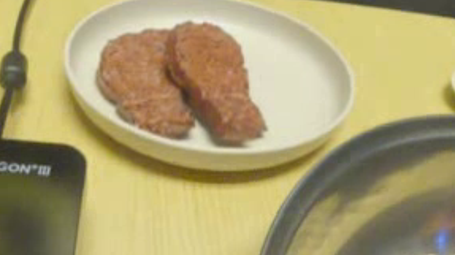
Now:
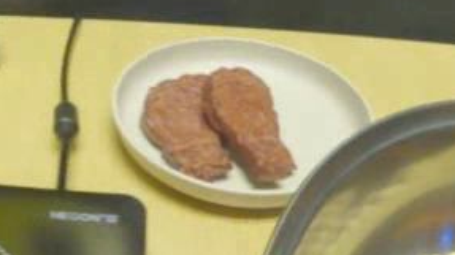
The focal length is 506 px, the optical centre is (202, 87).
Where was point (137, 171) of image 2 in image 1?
[85, 124]
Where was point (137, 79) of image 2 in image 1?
[95, 32]
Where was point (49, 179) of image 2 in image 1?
out of view
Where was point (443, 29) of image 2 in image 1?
[427, 2]
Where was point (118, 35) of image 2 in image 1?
out of view
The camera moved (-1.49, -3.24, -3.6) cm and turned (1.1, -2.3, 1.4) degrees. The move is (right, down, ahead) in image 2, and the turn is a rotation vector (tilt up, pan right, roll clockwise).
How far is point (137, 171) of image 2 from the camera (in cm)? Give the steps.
In image 1: (85, 124)
Lens distortion: too large to triangulate
Estimated depth ≈ 36.9 cm
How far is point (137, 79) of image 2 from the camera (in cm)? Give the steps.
In image 1: (95, 32)
Lens distortion: too large to triangulate
Estimated depth ≈ 43.6 cm
